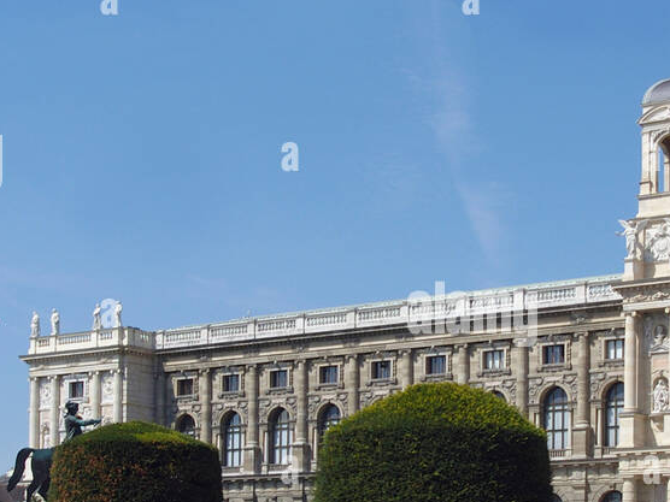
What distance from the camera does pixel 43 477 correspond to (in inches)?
1289

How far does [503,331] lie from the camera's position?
71343mm

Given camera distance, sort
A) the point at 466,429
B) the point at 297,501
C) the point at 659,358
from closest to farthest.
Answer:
1. the point at 466,429
2. the point at 659,358
3. the point at 297,501

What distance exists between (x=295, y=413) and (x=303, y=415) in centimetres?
60

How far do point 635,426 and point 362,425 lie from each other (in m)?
40.8

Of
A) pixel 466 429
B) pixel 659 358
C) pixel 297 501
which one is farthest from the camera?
pixel 297 501

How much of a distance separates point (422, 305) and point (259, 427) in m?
11.1

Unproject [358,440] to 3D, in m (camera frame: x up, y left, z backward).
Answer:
(-2.83, -0.34, -23.37)

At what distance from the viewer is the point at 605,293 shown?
68346 millimetres

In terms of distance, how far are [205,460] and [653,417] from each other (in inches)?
1566

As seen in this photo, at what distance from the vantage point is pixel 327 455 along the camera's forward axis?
932 inches

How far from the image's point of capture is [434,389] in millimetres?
24007

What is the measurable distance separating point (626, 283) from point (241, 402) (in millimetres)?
23644

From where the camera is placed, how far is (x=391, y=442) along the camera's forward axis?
23040 mm

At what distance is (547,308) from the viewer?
69.9 metres

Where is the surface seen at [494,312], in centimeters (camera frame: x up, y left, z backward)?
(-281, -734, -7188)

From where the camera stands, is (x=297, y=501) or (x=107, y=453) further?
(x=297, y=501)

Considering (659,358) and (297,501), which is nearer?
(659,358)

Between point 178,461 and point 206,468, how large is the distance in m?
0.66

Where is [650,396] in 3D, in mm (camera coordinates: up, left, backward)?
(-5940, -12890, -63223)

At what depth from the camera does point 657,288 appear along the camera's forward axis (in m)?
63.1

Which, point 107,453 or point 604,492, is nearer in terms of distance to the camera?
point 107,453

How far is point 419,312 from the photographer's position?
73.7 metres
